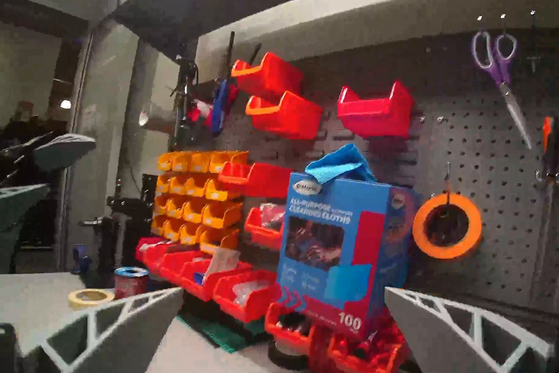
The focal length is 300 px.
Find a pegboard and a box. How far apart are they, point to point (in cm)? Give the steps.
Pegboard: pixel (462, 126), depth: about 53.1 cm
Box: pixel (348, 228), depth: about 45.1 cm
Gap across the image: about 30.2 cm
Depth gap = 53.1 - 45.1 = 8.0 cm
Straight-line distance = sqrt(gap across the image^2 + depth gap^2) = sqrt(30.2^2 + 8.0^2) = 31.2 cm
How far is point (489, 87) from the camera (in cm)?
50.2
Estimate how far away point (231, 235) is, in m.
0.840
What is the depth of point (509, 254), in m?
0.472
